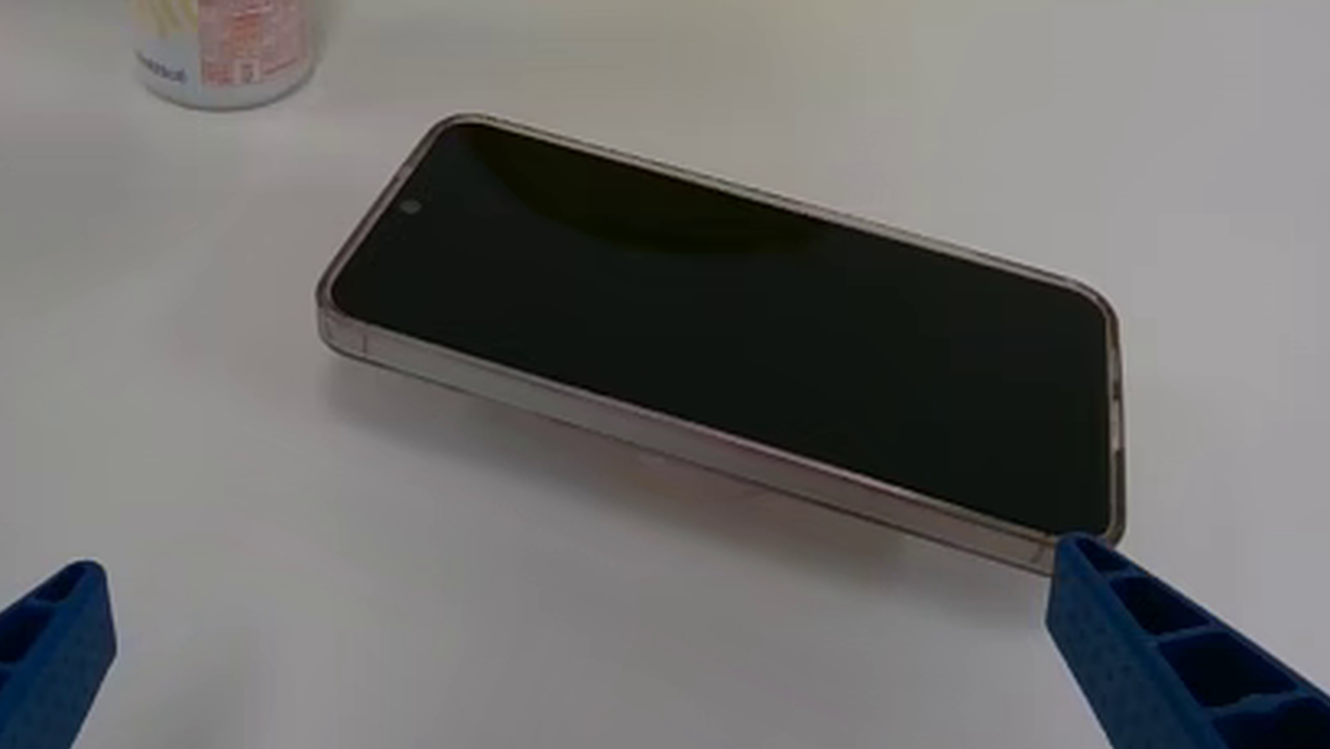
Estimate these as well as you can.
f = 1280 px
Query: I need the length of the phone. Roughly is fine.
Result: 162 mm
Query: What's the distance to the phone from the camera position? Roughly is fine.
Result: 256 mm
